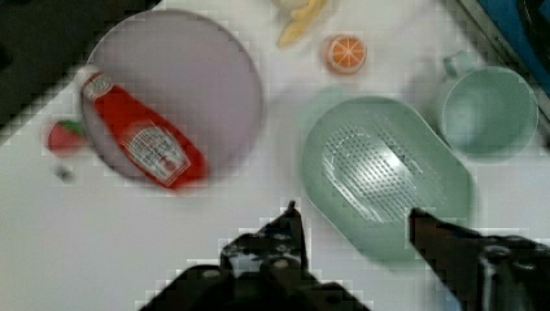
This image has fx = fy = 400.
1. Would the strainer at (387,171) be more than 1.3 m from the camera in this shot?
no
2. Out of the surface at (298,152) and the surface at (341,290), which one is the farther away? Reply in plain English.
The surface at (298,152) is further away.
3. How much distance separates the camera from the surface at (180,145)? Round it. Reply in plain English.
Estimated at 0.51 m.
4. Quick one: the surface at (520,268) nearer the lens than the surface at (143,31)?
yes
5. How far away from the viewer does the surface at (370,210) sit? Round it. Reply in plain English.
About 0.55 m.
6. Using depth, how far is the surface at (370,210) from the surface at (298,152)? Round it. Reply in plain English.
Roughly 0.13 m.
